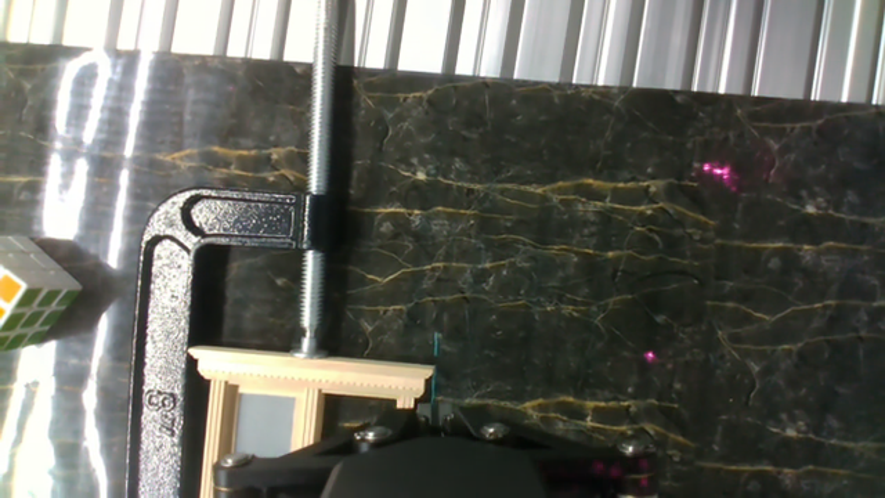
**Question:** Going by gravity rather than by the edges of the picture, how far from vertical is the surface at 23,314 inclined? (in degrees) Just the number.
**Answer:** 1

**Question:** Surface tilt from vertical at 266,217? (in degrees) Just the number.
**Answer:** 84

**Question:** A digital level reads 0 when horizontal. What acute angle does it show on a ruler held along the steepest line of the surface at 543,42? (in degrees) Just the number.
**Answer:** 0

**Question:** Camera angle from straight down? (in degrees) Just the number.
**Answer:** 3

